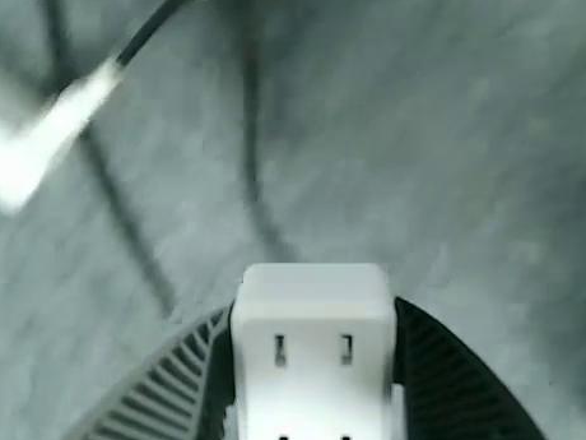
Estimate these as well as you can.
1. the depth at the spot at pixel (68, 31)?
The depth is 221 mm.
2. Which is closer to where the photo was taken from, the spot at pixel (199, 188) or the white outlet socket located at (312, 401)?
Closer: the white outlet socket located at (312, 401)
3. The spot at pixel (449, 281) closer than 100 mm to the lens? Reply YES or NO.
NO
4. Next, the distance between the spot at pixel (108, 186) and the white outlet socket located at (312, 401).
My estimate is 153 mm.
